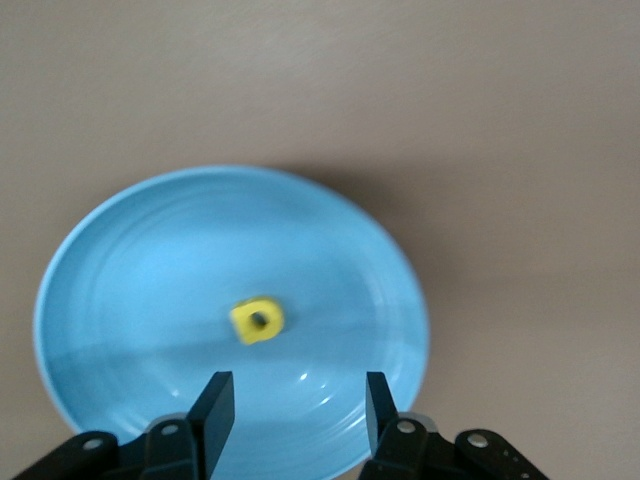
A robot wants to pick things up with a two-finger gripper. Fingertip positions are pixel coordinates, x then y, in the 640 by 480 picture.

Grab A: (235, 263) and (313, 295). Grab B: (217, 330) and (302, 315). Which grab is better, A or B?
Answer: B

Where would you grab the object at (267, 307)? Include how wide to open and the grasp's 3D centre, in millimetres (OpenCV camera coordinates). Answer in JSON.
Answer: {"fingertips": [[215, 323], [301, 313]], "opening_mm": 47, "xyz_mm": [-35, 40, 212]}

